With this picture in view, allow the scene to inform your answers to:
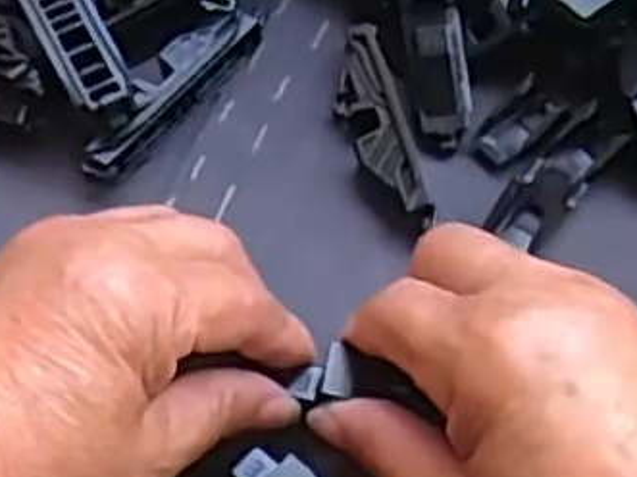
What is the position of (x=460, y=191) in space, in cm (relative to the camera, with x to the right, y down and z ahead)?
(4.7, -1.5, 39.7)

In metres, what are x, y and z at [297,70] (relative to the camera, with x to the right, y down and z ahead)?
(-0.007, -0.057, 0.418)

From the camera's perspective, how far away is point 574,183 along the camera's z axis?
382 mm

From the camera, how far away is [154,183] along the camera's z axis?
1.307 ft

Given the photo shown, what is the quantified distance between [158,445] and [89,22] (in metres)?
0.156

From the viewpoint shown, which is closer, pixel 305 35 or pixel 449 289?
pixel 449 289

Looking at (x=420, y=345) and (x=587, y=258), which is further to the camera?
(x=587, y=258)

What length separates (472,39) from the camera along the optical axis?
41.0cm

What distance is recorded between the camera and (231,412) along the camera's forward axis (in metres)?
0.324

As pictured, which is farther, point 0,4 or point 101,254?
point 0,4

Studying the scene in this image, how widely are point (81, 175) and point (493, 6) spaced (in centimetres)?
14.7

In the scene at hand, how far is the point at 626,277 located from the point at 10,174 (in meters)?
0.202

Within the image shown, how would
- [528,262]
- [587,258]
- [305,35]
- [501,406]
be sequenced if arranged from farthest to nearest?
[305,35] > [587,258] > [528,262] > [501,406]

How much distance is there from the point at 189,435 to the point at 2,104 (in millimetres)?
144

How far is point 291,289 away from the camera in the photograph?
1.239 ft

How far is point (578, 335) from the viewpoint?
0.279 m

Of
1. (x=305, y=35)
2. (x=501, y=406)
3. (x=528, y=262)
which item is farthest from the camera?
(x=305, y=35)

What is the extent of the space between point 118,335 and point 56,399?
0.020 metres

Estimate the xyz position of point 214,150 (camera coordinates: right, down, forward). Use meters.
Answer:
(-0.034, -0.029, 0.402)

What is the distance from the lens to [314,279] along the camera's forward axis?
0.379 metres

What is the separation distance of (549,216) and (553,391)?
4.51 inches

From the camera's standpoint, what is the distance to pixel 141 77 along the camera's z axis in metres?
0.403

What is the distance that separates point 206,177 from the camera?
1.299 ft
